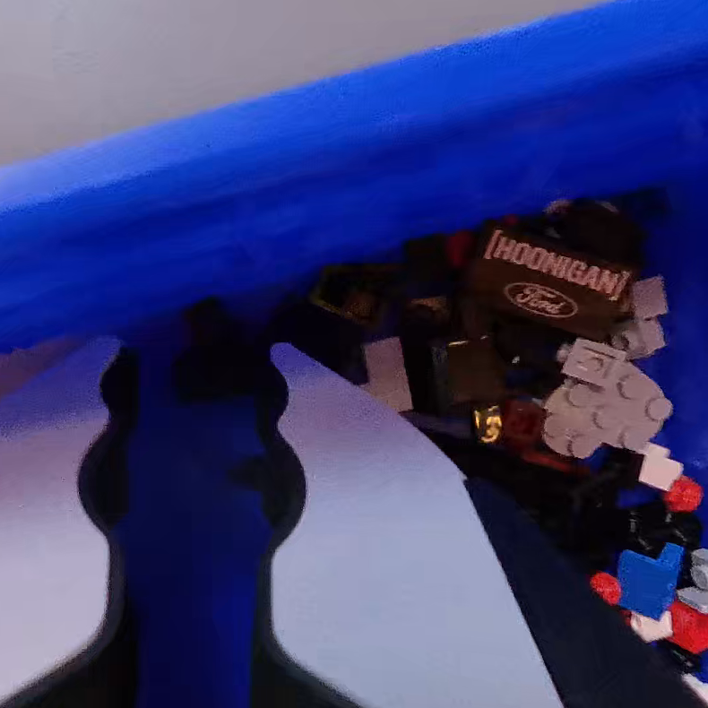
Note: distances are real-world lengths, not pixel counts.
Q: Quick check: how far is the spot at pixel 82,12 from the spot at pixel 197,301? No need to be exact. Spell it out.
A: Six centimetres.
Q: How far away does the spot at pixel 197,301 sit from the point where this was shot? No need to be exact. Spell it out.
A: Fourteen centimetres.
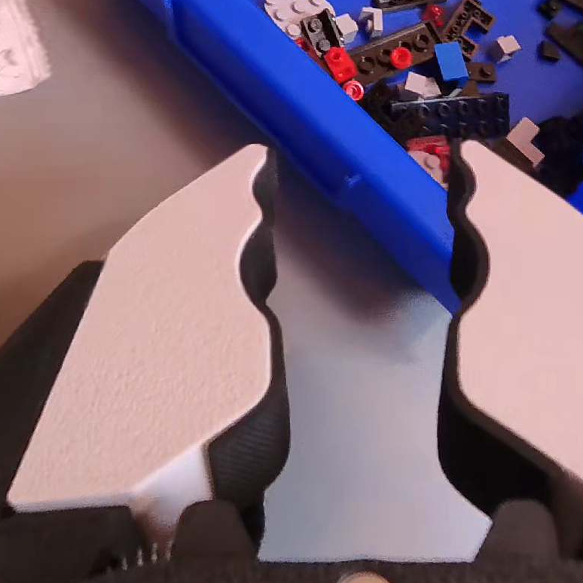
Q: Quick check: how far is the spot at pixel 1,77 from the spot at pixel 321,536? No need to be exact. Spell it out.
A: Eighteen centimetres.
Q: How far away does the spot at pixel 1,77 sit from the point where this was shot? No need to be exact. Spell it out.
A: Twenty-one centimetres.
